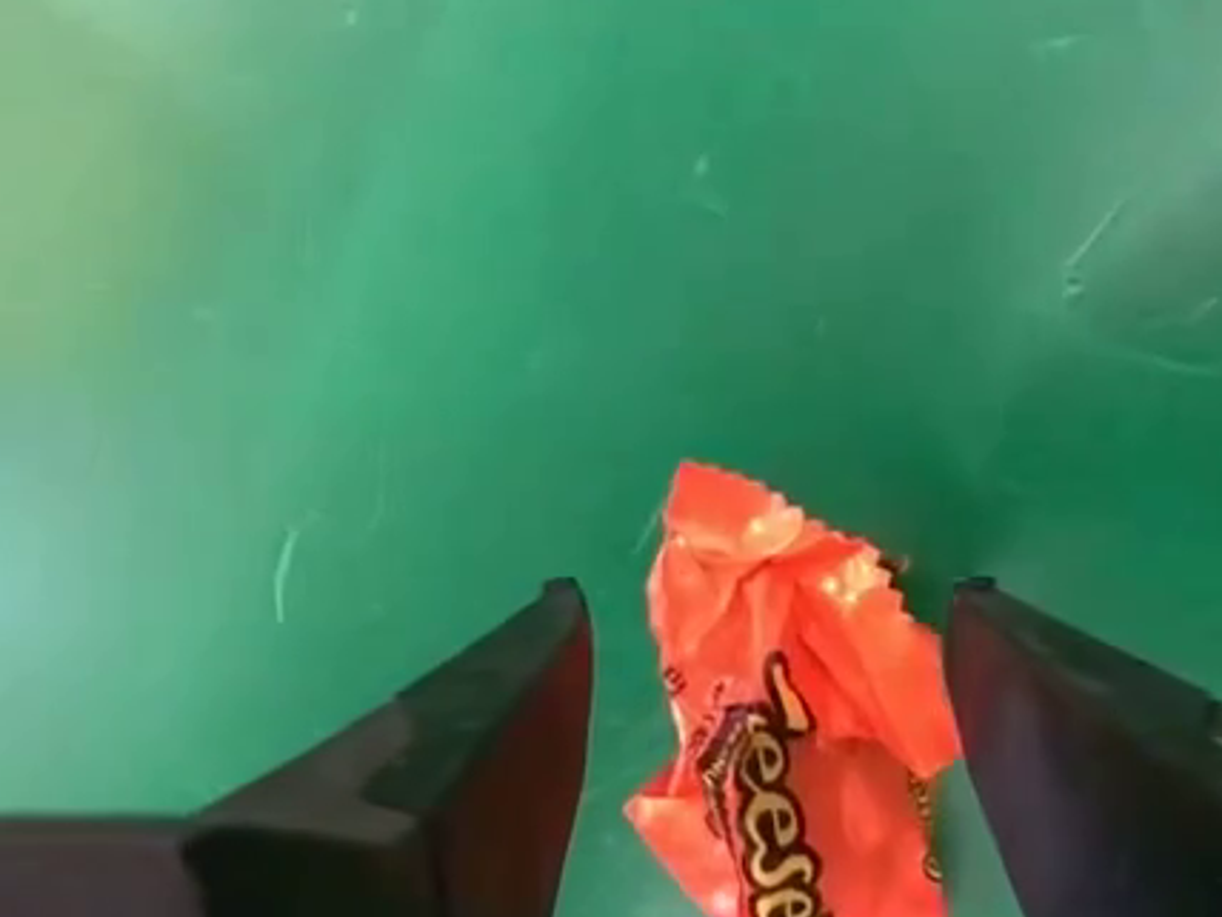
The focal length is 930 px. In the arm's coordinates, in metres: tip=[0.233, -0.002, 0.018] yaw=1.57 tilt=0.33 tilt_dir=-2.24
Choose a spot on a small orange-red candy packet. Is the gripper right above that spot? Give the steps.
Small orange-red candy packet: pixel (783, 821)
Going straight down, the gripper lands at: (781, 606)
Offset right in the image ≈ 0.001 m
Offset up in the image ≈ -0.026 m
Image right, in the arm's axes = (cos(yaw), sin(yaw)) = (cos(1.57), sin(1.57)) = (0.001, 1.000)
Image up, in the arm's axes = (-sin(yaw), cos(yaw)) = (-1.000, 0.001)
Move = offset right · image right + offset up · image up = 0.001 · (0.001, 1.000) + (-0.026) · (-1.000, 0.001) = (0.026, 0.001) m
Goal = tip + move = (0.233, -0.002) + (0.026, 0.001) = (0.259, -0.001) m
Length of the move = √(0.026² + 0.001²) = 0.026 m
Lined up (within 0.02 m)? 0.026 ≥ 0.02, so no
